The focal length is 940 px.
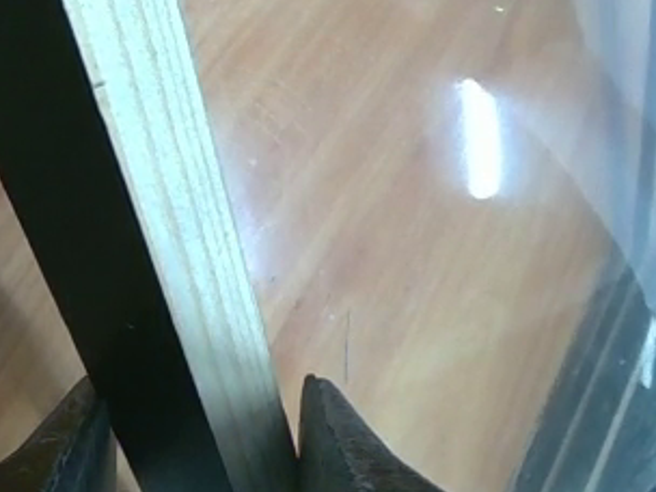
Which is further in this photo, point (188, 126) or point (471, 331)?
point (471, 331)

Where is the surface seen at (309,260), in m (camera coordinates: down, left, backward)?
(0.004, 0.005, -0.226)

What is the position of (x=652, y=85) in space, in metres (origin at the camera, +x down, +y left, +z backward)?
(-0.080, -0.160, -0.493)

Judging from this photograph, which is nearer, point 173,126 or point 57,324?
point 173,126

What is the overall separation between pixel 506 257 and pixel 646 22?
0.187m

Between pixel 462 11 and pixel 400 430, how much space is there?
5.00 inches

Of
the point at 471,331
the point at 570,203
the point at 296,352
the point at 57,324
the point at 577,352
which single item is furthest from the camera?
the point at 577,352

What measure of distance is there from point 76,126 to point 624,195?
418 mm

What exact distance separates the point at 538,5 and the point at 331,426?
0.263m

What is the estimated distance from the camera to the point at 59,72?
9.1cm

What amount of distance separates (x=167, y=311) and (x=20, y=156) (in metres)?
0.024

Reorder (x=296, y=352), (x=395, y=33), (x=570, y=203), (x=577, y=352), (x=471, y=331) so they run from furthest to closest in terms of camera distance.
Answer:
(x=577, y=352) → (x=570, y=203) → (x=471, y=331) → (x=395, y=33) → (x=296, y=352)

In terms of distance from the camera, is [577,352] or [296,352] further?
[577,352]

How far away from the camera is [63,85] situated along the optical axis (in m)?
0.091

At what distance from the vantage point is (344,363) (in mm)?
248

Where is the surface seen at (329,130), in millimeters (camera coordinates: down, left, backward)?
(-28, 1, -228)

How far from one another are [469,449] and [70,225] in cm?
25.5

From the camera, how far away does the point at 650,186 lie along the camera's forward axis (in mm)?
517

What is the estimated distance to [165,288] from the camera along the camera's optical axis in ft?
0.348

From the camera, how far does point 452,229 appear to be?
0.301 m

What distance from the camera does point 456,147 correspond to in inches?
11.67

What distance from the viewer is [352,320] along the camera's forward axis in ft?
0.815

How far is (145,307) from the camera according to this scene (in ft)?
0.357
